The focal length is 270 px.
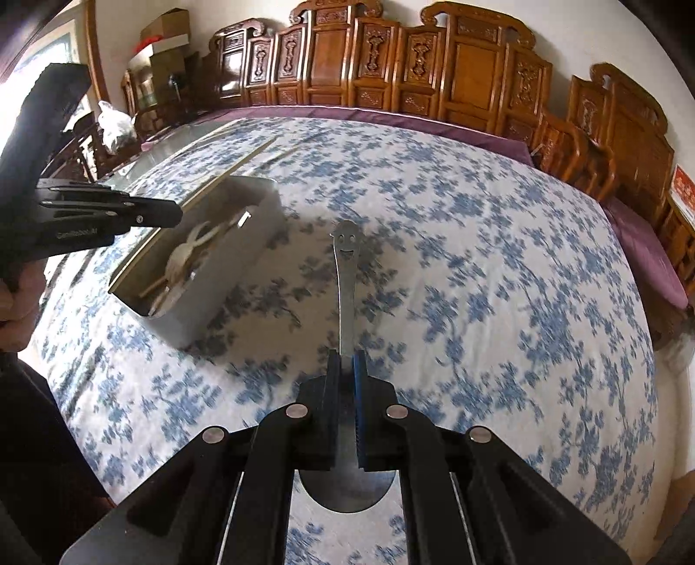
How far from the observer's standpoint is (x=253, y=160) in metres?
0.439

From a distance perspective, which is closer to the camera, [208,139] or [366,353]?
[366,353]

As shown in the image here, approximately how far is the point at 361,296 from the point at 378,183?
208 millimetres

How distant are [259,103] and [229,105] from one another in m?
0.273

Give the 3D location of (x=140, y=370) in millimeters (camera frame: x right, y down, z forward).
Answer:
(-200, 74, 195)

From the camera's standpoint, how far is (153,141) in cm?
103.9

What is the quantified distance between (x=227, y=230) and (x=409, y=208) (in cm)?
23.1

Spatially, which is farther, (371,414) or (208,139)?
(208,139)

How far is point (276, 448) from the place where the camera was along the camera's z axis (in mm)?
62

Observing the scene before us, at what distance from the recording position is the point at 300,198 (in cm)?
34.5

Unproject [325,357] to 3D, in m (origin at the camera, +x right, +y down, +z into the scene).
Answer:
(-0.017, 0.051, 0.209)

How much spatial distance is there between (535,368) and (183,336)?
31.4 centimetres

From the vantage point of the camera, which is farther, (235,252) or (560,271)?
(560,271)

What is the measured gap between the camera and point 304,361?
0.678ft

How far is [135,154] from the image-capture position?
3.783 ft

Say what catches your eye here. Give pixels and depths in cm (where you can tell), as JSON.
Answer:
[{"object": "metal spoon", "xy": [345, 283], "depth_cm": 14.6}, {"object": "bag", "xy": [115, 126]}, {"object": "blue floral cloth", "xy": [478, 261], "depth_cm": 26.9}, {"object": "purple cloth", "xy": [391, 115], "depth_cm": 94.0}, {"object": "tray", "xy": [243, 261], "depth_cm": 25.5}]

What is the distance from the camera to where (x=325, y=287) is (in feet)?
0.826

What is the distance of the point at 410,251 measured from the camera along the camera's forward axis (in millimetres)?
279
